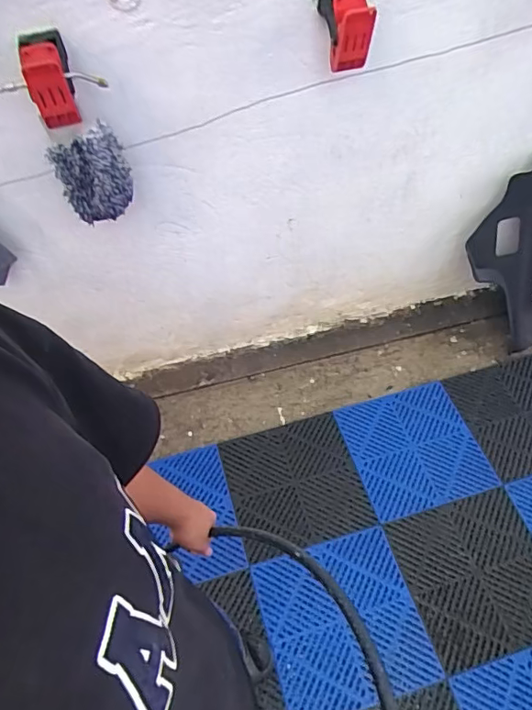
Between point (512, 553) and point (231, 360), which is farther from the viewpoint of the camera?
point (231, 360)

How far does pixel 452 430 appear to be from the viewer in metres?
1.709

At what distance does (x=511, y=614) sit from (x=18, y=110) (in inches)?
66.32

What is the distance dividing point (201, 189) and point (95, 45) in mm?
433

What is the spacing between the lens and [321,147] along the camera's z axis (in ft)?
4.645

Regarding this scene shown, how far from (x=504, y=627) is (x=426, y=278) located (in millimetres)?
1160

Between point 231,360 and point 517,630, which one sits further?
point 231,360

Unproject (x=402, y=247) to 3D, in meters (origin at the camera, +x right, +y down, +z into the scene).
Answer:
(0.469, -0.371, 1.783)

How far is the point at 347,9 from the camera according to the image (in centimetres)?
102.5

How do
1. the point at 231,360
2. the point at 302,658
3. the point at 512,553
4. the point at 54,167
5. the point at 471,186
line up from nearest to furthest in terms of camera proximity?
the point at 54,167 < the point at 302,658 < the point at 512,553 < the point at 471,186 < the point at 231,360

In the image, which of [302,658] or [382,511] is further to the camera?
[382,511]

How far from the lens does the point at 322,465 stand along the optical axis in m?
1.648

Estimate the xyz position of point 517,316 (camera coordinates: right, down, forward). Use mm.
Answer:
(930, -144, 1915)

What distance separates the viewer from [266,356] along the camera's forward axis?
1.946m

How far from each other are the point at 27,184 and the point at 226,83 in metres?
0.522

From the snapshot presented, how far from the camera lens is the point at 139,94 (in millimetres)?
1153

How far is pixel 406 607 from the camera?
1.406 m

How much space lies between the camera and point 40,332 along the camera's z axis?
14.62 inches

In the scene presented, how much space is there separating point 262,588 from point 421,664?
17.49 inches

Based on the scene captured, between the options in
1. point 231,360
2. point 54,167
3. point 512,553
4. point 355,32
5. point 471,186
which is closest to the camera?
point 355,32

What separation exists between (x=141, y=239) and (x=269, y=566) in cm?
99.4

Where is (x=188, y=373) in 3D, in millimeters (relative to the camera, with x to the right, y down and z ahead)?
(-281, 68, 1882)

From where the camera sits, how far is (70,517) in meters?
0.262
